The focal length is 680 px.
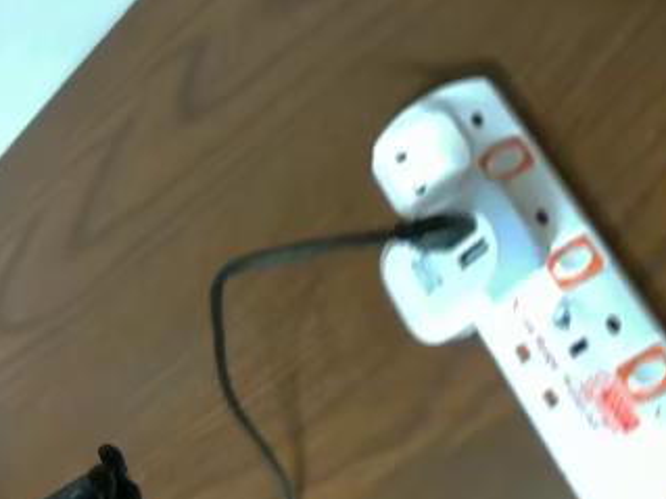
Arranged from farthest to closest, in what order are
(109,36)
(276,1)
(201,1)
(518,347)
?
(109,36) → (201,1) → (276,1) → (518,347)

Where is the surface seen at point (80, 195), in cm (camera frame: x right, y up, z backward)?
(-17.1, 3.8, -50.7)

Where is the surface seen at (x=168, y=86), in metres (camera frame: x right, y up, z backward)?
(-0.103, 0.104, -0.459)

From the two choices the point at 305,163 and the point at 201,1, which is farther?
the point at 201,1

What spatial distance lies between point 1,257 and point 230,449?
10.30 inches

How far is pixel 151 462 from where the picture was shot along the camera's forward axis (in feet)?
1.494

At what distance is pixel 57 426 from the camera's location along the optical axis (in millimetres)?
513

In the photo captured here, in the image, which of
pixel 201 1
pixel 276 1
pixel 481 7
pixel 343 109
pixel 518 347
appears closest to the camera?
pixel 518 347

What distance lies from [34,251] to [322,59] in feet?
0.911

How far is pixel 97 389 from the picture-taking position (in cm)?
48.8

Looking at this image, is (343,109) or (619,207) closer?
(619,207)

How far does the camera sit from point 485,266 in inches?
10.14

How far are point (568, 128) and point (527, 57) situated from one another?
0.041 m

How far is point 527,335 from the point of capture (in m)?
0.280

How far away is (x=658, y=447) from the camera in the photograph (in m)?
0.246

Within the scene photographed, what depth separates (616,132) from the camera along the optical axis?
285mm

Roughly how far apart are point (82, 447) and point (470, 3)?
0.387 m

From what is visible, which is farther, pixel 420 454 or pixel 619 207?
pixel 420 454

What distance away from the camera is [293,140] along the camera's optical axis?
0.395 m

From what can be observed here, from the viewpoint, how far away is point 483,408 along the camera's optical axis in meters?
0.319

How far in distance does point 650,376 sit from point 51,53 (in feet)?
1.439

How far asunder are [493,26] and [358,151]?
0.097 meters

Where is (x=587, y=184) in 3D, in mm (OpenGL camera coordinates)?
(115, 29, -292)
